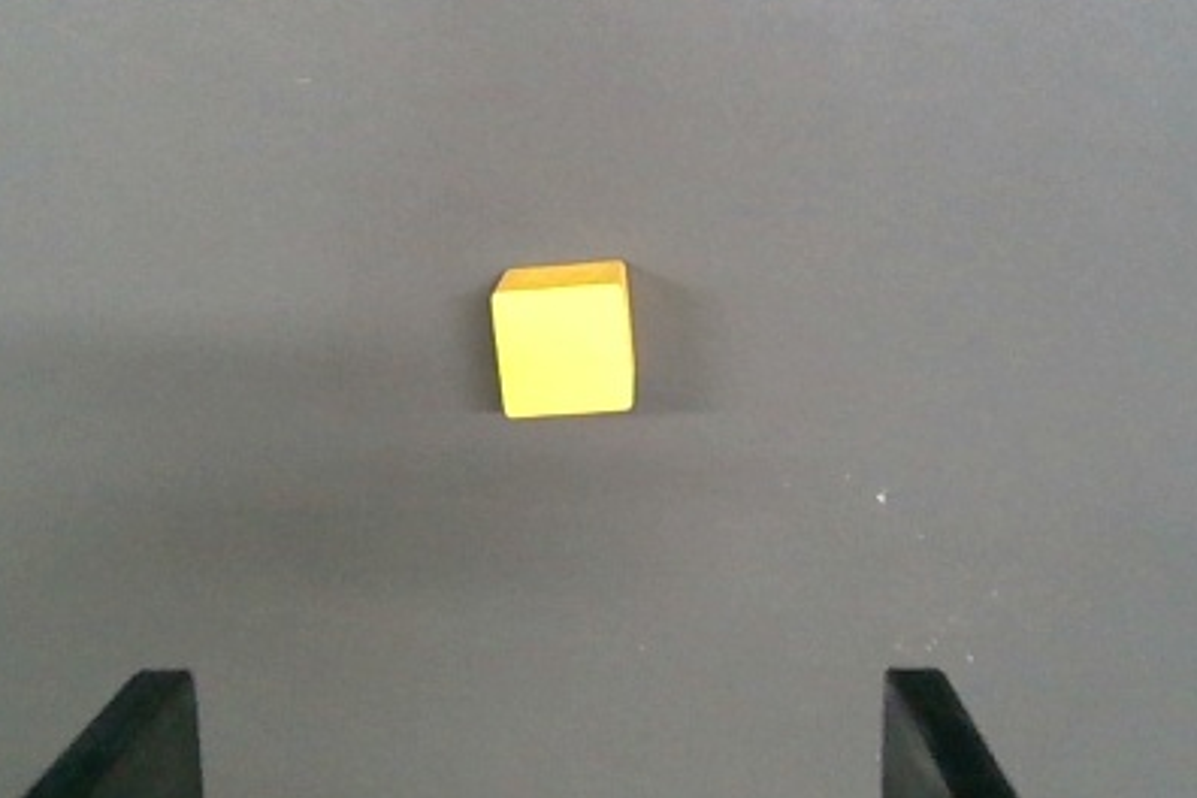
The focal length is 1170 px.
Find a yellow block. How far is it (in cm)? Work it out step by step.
Pixel: (563, 321)
Opposite edges: (497, 346), (630, 334)
Apparent span = sqrt((630 - 497)^2 + (346 - 334)^2) = 134 px
Actual span ≈ 5.0 cm
Distance from the camera = focal length * actual span / apparent span = 1170 * 5.0 / 134 = 43.7 cm
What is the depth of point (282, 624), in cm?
52.6
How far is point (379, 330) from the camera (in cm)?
49.7
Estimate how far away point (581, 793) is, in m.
0.54
